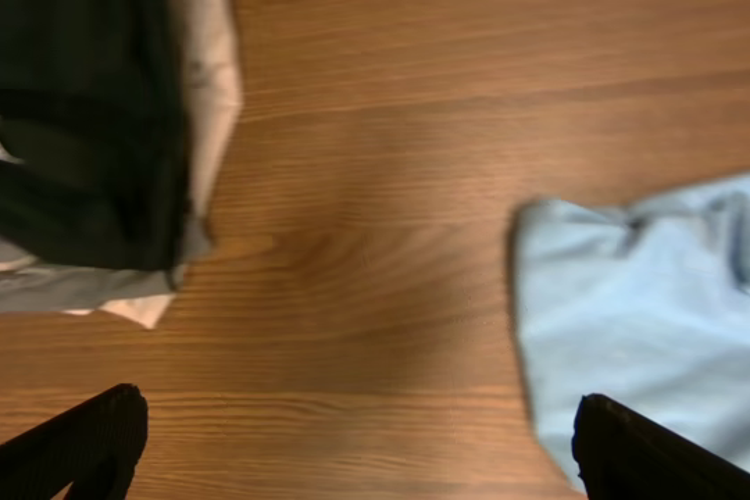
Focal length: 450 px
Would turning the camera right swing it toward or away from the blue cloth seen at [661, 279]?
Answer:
Toward
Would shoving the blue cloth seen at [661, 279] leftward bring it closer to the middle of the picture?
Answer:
Yes
